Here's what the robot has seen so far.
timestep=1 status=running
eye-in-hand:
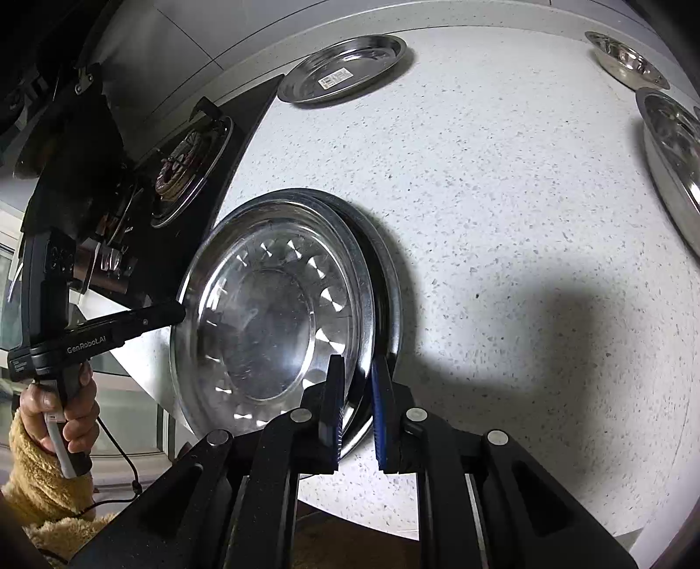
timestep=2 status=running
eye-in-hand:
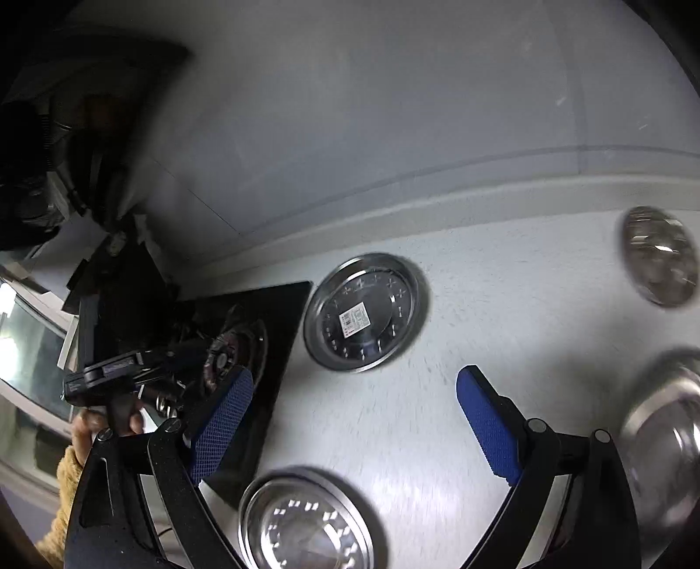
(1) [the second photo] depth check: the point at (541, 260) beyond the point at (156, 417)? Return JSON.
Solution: {"value": false}
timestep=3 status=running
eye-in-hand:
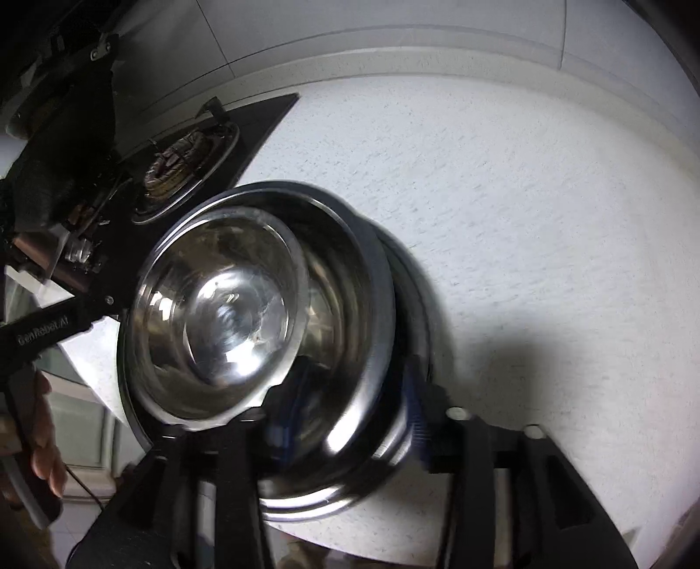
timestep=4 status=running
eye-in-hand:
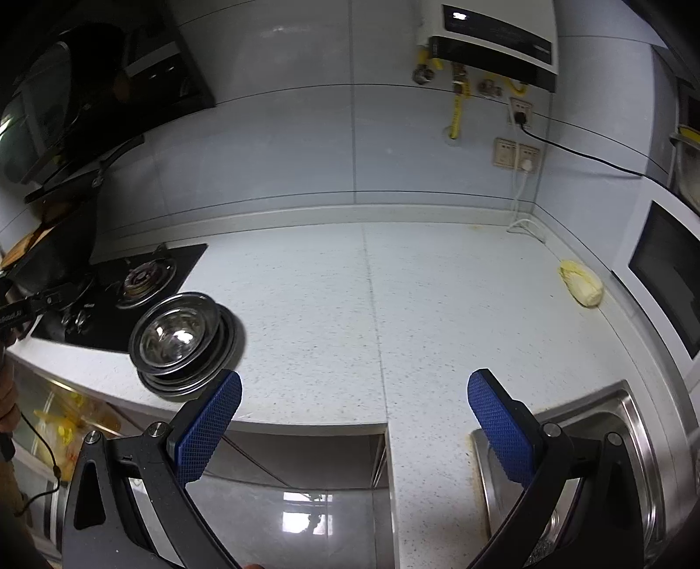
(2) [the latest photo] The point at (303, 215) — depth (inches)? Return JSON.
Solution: {"value_in": 27.1}
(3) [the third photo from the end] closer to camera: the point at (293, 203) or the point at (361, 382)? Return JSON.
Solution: {"value": "point at (361, 382)"}
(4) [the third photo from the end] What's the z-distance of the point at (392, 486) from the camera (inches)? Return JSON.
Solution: {"value_in": 7.8}
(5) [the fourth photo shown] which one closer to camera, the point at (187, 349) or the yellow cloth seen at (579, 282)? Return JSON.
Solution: {"value": "point at (187, 349)"}
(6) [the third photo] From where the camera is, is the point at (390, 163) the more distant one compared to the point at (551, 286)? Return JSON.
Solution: {"value": true}
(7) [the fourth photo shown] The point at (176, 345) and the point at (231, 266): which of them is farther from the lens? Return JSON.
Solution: {"value": "point at (231, 266)"}
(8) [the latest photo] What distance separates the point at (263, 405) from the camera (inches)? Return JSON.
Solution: {"value_in": 12.5}
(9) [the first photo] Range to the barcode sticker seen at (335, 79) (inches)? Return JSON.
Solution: {"value_in": 9.6}
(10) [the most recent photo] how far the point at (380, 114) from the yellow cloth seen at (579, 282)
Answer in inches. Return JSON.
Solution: {"value_in": 23.6}
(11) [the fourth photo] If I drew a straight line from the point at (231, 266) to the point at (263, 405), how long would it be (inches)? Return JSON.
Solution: {"value_in": 14.3}
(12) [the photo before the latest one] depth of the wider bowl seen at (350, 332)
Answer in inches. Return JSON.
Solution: {"value_in": 4.8}
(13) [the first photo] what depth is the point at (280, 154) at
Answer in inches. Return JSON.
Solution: {"value_in": 9.2}
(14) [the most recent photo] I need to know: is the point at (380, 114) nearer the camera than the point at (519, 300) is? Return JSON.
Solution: {"value": false}
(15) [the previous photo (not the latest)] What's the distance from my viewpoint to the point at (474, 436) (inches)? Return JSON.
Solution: {"value_in": 2.5}
